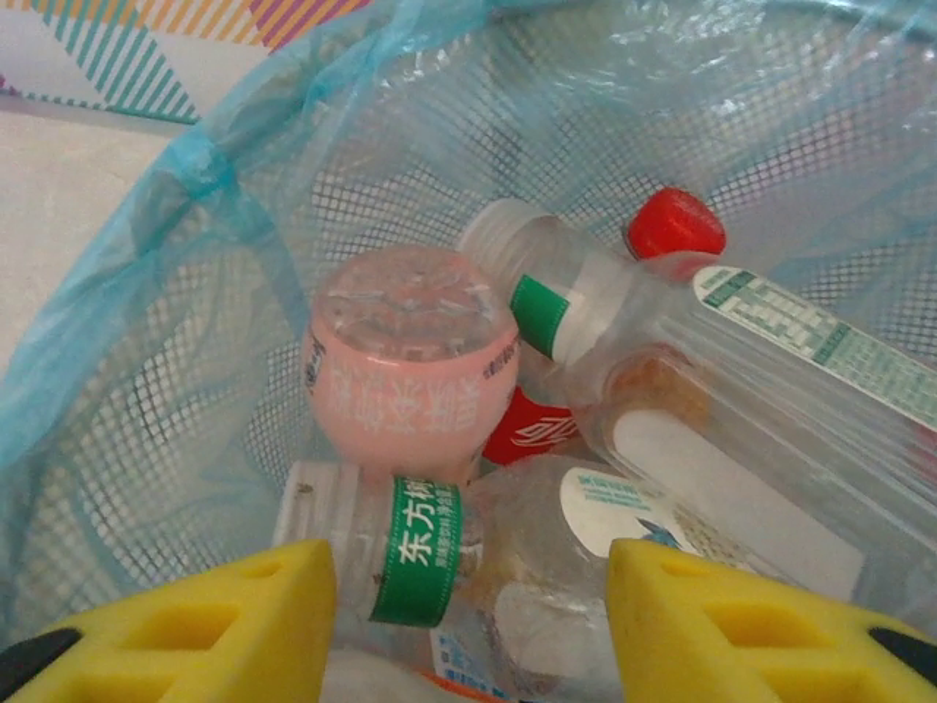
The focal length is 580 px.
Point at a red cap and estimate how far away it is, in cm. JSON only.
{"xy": [675, 223], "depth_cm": 18.6}
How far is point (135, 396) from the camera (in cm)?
11.6
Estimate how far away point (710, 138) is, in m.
0.17
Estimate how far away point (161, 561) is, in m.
0.13
